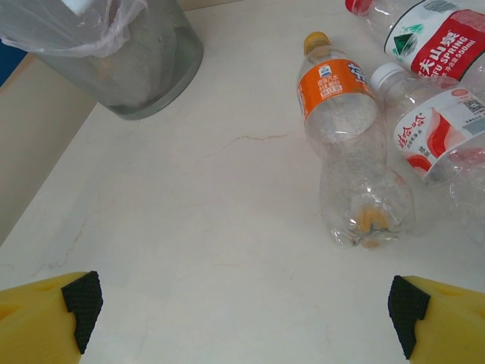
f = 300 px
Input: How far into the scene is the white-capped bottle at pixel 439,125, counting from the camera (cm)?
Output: It's about 22.2 cm away.
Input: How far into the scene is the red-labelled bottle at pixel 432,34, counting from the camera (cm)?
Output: It's about 27.5 cm away.
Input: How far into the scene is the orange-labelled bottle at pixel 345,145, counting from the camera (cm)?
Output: It's about 25.3 cm away.
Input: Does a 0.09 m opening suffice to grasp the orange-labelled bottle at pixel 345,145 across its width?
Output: yes
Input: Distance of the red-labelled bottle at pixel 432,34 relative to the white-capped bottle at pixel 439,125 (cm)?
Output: Just about 11.3 cm.
